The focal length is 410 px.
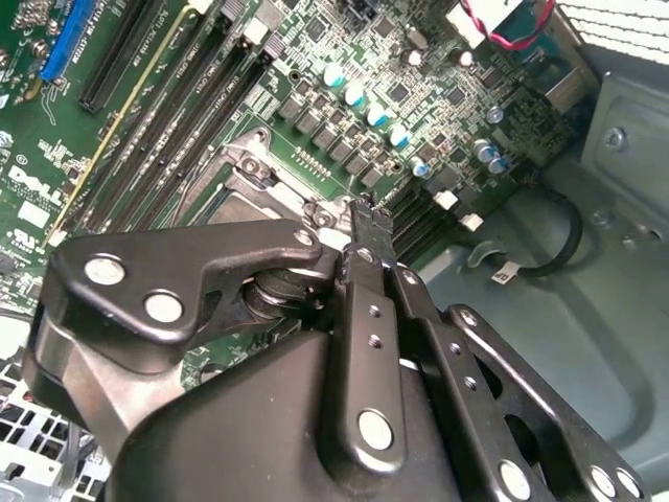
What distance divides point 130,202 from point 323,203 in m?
0.101

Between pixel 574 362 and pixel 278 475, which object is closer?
pixel 278 475

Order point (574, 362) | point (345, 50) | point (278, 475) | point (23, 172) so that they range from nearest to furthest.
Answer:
point (278, 475), point (574, 362), point (345, 50), point (23, 172)

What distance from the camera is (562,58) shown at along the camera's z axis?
170mm

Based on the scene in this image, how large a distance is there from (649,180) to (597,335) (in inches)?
2.25

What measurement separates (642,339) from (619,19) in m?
0.098

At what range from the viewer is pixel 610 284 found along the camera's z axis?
15.2 cm

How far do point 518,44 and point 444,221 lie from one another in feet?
0.289

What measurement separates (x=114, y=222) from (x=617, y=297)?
234mm

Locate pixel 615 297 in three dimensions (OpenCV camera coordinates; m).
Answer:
(0.102, 0.018, 0.148)

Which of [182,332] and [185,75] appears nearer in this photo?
[182,332]

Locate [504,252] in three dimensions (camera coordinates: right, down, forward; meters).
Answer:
(0.085, 0.002, 0.205)

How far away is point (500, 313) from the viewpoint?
0.620 ft

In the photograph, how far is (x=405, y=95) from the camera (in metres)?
0.190

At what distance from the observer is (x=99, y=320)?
6.4 cm

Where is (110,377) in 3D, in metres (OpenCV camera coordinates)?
(-0.035, 0.020, 0.064)

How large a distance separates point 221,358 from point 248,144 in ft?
0.515

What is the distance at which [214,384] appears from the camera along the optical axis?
0.066 metres

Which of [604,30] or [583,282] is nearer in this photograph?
[604,30]

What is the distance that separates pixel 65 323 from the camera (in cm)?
6.7

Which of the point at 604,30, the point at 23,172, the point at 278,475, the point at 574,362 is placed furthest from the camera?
the point at 23,172

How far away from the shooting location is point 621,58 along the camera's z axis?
0.426ft

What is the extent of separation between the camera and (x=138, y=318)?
64 millimetres
